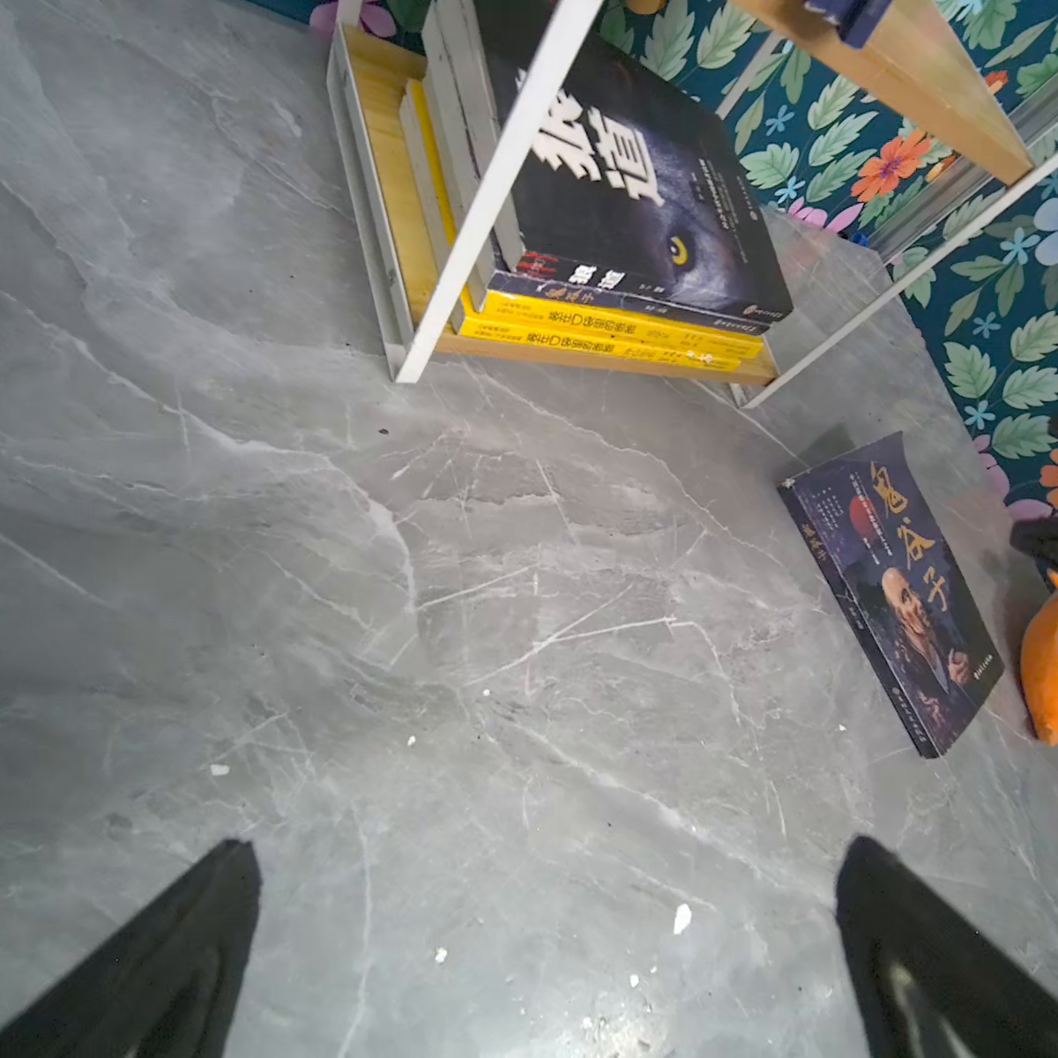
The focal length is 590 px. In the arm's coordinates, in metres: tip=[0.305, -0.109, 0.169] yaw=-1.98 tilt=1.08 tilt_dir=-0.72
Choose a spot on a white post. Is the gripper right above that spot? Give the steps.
White post: at (547, 63)
Spot straight below the gripper: (329, 897)
Error right in the image ≈ -0.009 m, after correcting for the viewing angle (in raw pixels, the point is right of the landing spot)
Error up in the image ≈ 0.203 m
Image right, in the arm's axes = (cos(yaw), sin(yaw)) = (cos(-1.98), sin(-1.98)) = (-0.398, -0.917)
Image up, in the arm's axes = (-sin(yaw), cos(yaw)) = (0.917, -0.398)
Move = error right × image right + error up × image up = -0.009 × (-0.398, -0.917) + 0.203 × (0.917, -0.398) = (0.190, -0.073) m
Goal = tip + move = (0.305, -0.109) + (0.190, -0.073) = (0.495, -0.182) m
Distance to move = √(0.190² + (-0.073)²) = 0.204 m
Lined up (within 0.02 m)? 0.204 ≥ 0.02, so no
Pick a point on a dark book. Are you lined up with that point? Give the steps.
Dark book: at (635, 214)
Spot straight below the gripper: (329, 897)
Error right in the image ≈ 0.083 m
Error up in the image ≈ 0.292 m
Image right, in the arm's axes = (cos(yaw), sin(yaw)) = (cos(-1.98), sin(-1.98)) = (-0.398, -0.917)
Image up, in the arm's axes = (-sin(yaw), cos(yaw)) = (0.917, -0.398)
Move = error right × image right + error up × image up = 0.083 × (-0.398, -0.917) + 0.292 × (0.917, -0.398) = (0.235, -0.192) m
Goal = tip + move = (0.305, -0.109) + (0.235, -0.192) = (0.540, -0.301) m
Distance to move = √(0.235² + (-0.192)²) = 0.303 m
Lined up (within 0.02 m)? 0.303 ≥ 0.02, so no
